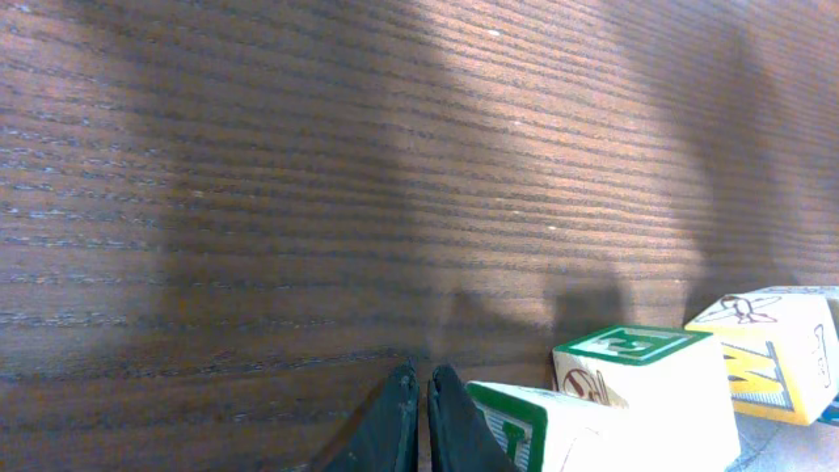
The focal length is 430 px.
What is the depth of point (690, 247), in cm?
15.3
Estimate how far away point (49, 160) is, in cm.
7.3
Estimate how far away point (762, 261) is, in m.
0.174
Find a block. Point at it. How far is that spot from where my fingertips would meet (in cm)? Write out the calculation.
Where the fingertips would meet: at (418, 387), depth ≈ 9.5 cm
Block: at (774, 328), depth ≈ 12.3 cm
Forward = object depth - fingertip depth = 12.3 - 9.5 = 2.8 cm
Right of the fingertips ≈ 10.4 cm
Down from the fingertips ≈ -0.7 cm
Total distance = √(forward² + right² + down²) = √(2.8² + 10.4² + (-0.7)²) = 10.8 cm
